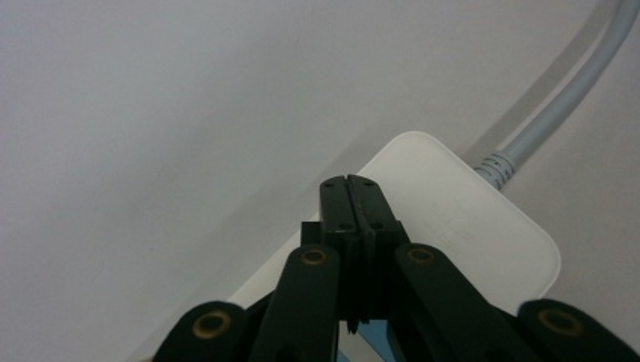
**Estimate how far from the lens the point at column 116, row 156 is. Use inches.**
That's 6.3 in.

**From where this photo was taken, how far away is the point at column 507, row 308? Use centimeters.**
10.4 cm.

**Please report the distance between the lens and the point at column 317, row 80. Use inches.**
It's about 6.4 in away.

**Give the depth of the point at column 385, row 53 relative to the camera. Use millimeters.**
Around 164 mm.

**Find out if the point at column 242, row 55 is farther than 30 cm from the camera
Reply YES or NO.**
NO

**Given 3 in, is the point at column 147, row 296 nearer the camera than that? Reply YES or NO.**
NO

